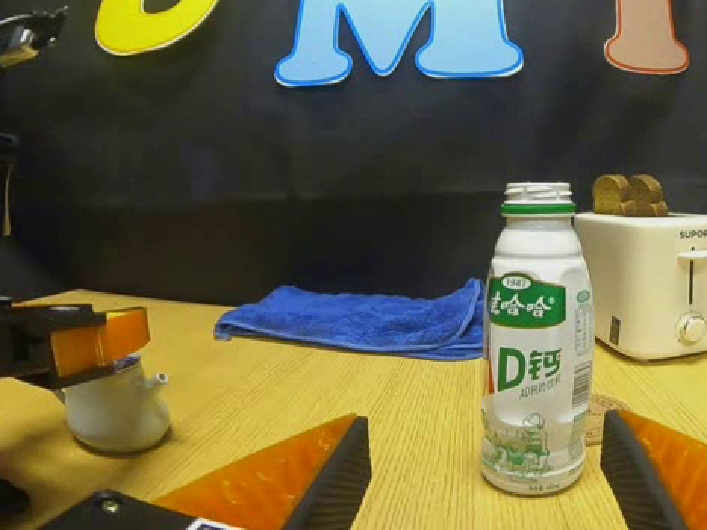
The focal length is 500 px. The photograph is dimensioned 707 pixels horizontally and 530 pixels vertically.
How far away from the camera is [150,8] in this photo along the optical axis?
610mm

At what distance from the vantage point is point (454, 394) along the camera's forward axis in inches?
14.69

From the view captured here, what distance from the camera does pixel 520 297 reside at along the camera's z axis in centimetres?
20.6

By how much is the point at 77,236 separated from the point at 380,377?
0.608 m

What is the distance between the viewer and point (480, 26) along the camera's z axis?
50.7 cm

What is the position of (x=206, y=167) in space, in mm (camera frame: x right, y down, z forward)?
(-205, -141, 626)

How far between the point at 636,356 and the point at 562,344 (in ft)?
0.773

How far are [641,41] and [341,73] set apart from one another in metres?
0.399

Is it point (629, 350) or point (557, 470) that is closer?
point (557, 470)

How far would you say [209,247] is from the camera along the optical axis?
661 millimetres

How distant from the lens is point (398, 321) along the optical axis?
0.477 metres

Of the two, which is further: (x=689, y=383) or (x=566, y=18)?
(x=566, y=18)

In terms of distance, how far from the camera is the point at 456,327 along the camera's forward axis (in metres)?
0.460

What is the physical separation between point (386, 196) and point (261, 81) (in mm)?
238

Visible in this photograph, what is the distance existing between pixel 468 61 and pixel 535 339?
44.5cm

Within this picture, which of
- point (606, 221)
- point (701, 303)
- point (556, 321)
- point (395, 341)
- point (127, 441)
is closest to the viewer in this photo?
point (556, 321)

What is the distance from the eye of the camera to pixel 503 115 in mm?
530

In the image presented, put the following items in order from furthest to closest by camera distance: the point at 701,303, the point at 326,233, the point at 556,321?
the point at 326,233
the point at 701,303
the point at 556,321

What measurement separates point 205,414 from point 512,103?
1.624 ft

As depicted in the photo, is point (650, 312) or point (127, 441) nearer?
point (127, 441)

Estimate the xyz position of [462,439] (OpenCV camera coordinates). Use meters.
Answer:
(0.066, 0.134, 0.301)

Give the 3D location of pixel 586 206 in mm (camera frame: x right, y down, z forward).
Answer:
(287, -80, 546)

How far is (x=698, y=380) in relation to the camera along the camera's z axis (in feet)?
1.049
